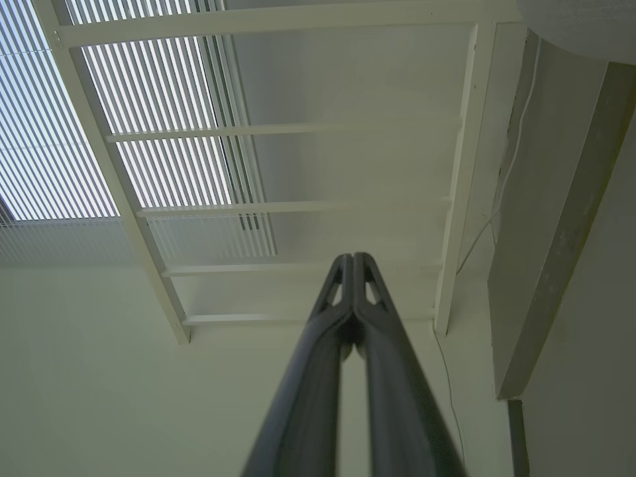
the surface at (85, 225) distance from lens (cm):
121
the surface at (20, 193) farther than the surface at (521, 153) by (cm):
44
sensor-to-surface at (413, 63) distance (cm):
79
measured depth of the surface at (501, 444) (cm):
91
viewer distance to the surface at (316, 196) (cm):
105
camera-to-surface at (269, 169) distance (cm):
101
